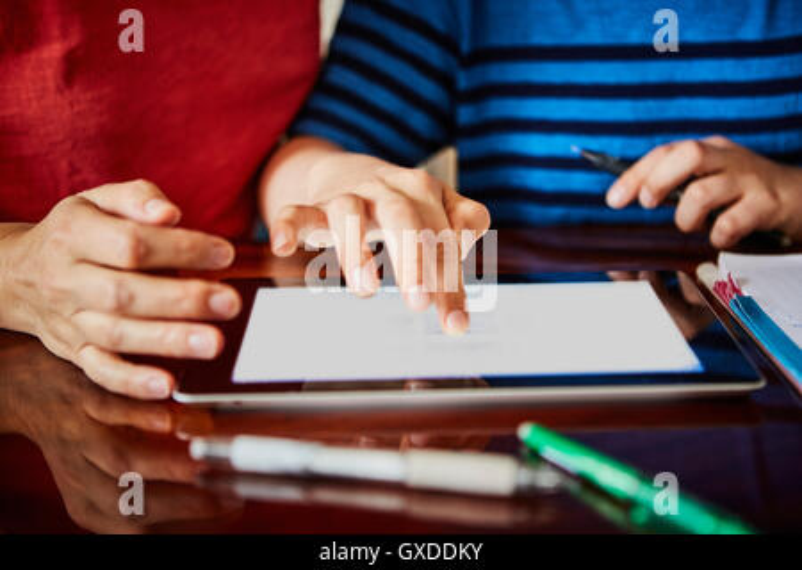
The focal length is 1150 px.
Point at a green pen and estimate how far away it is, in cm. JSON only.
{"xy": [626, 483], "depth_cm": 40.0}
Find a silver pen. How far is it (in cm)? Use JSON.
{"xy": [378, 465], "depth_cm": 41.3}
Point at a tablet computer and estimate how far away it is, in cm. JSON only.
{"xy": [487, 358], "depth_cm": 47.4}
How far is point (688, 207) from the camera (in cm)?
65.0
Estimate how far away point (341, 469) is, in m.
0.414
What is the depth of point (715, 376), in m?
0.458
